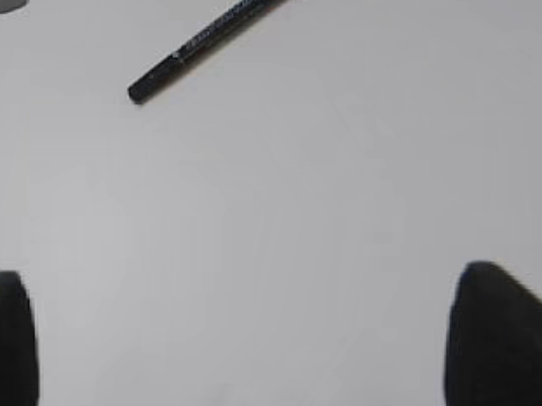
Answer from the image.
the spot at x=122, y=347 compared to the black pen @ x=239, y=11, nearer	spot at x=122, y=347
the spot at x=349, y=168 depth value (m)	0.365
the spot at x=96, y=297 z-depth (m)	0.340
